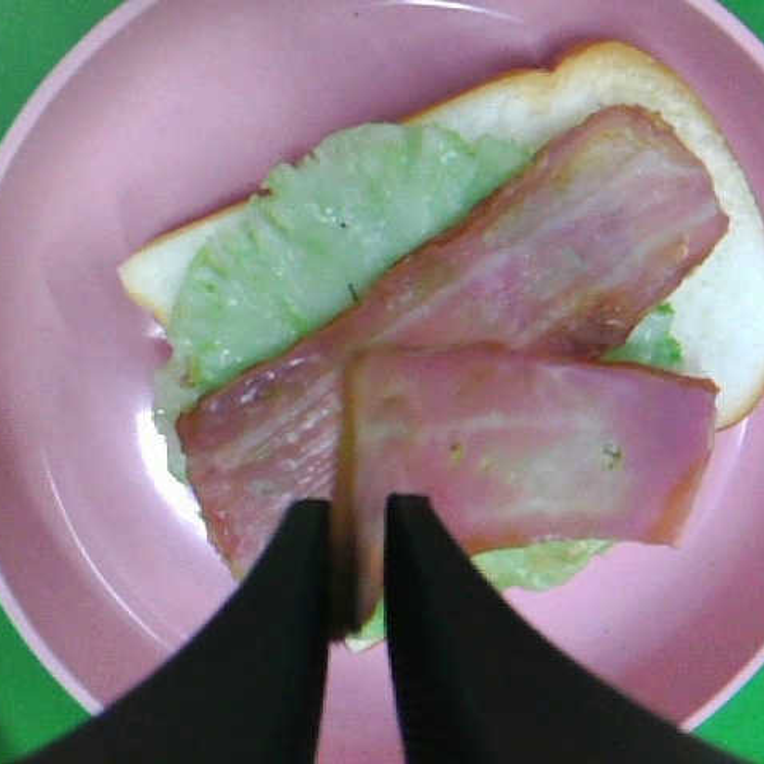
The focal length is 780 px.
Query: Sideways and up-down adjustment to point the claw at the plate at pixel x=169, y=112 (meters)? Leave out the unit. Use signs: + is right and up.
Result: [-0.041, 0.059]
Query: Would the gripper have to move left or right to meet the bread slice?
Result: right
Query: What forward advance puts the fingertips level with the plate (meters)? Leave out the unit.
Result: 0.085
Query: In image space from the wrist cam, does the gripper go up or down toward the bread slice?
Result: up
Query: Robot self-check: advance 0.053 metres in gripper direction; still short of the bread slice? Reply YES or NO.
Result: YES
